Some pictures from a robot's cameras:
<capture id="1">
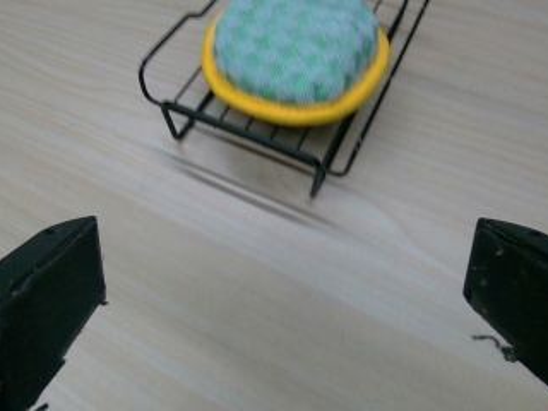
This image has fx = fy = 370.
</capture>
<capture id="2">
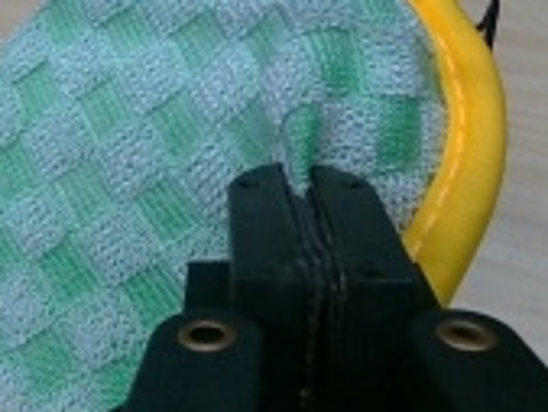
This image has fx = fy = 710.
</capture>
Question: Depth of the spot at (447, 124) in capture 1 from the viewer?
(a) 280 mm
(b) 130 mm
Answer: a

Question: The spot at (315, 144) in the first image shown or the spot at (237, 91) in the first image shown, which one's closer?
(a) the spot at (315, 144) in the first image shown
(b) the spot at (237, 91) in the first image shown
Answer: b

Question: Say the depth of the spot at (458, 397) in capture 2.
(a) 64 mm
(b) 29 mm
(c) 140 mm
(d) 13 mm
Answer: a

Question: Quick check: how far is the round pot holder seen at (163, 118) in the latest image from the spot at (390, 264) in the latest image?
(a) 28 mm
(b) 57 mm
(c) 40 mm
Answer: b

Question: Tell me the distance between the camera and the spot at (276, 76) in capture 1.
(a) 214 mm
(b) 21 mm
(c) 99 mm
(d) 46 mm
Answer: a

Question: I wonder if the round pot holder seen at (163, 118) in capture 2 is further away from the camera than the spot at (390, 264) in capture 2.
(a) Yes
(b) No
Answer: a

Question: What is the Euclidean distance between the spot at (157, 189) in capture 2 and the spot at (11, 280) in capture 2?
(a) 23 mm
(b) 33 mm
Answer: b

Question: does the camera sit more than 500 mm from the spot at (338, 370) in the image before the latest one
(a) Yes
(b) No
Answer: b

